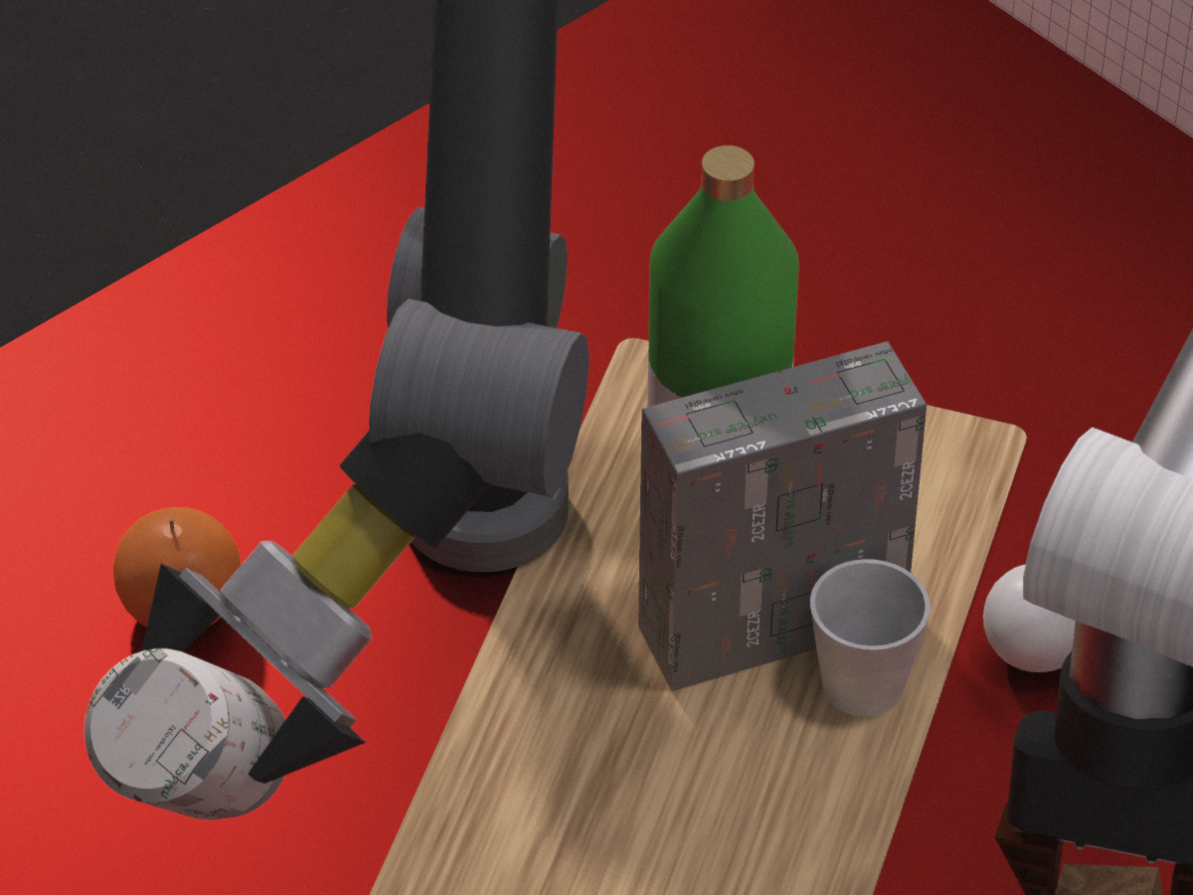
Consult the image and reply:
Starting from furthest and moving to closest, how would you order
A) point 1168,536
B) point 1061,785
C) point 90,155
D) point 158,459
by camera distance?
point 90,155 > point 158,459 > point 1061,785 > point 1168,536

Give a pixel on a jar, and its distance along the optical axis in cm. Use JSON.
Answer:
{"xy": [181, 735], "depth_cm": 179.4}

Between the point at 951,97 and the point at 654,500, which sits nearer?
the point at 654,500

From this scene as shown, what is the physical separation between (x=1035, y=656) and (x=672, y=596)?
226mm

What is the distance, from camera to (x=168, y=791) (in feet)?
5.882

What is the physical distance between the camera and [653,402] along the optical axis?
2.280 m

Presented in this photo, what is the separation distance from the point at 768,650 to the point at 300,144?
1576mm

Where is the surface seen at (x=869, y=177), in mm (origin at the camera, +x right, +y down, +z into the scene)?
(190, -188, 2614)

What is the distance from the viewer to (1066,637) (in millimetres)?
2264

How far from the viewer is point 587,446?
2.434 meters

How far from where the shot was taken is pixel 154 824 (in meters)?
2.223

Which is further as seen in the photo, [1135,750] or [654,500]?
[654,500]

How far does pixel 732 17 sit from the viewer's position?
2732 millimetres

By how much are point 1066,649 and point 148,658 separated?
2.229ft

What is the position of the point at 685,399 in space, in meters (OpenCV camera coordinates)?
(0.052, -0.028, 2.191)

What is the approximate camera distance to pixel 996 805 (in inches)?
87.99

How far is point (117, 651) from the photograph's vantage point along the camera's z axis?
2.315m

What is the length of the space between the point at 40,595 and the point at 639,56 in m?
0.640
